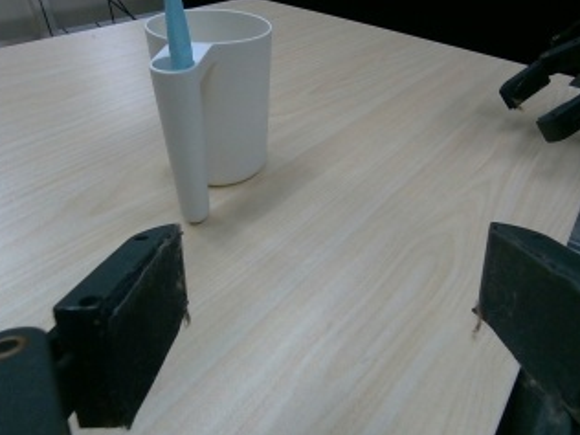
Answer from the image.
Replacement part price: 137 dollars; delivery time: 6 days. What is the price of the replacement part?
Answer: 137 dollars
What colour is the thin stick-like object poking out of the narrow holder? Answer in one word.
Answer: Blue
At what distance from the camera does the blue toothbrush at (175, 30) appear? Measure in cm.
Answer: roughly 17.1 centimeters
Distance of pixel (289, 281) from the lens? Measure in cm.
Answer: roughly 21.5 centimeters
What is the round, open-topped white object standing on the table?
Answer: A cup
Compute the depth of pixel (437, 390) in camera coordinates. Measure in cm.
Answer: roughly 17.1 centimeters
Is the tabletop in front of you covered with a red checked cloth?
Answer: No, the tabletop is bare, with a pale wood-grain surface.
